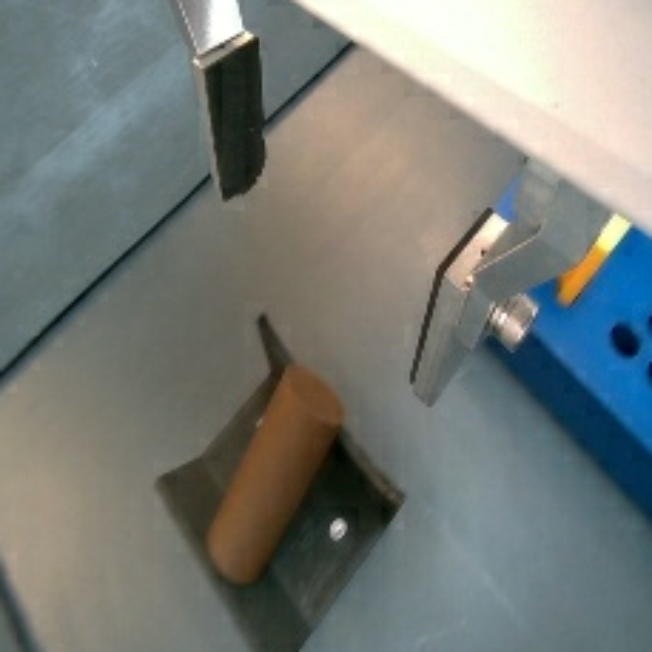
### Do you know how wide the brown cylinder is?
[A] 36 mm [B] 17 mm
[A] 36 mm

### Report the depth value at the brown cylinder.
[A] 136 mm [B] 418 mm [C] 238 mm
[C] 238 mm

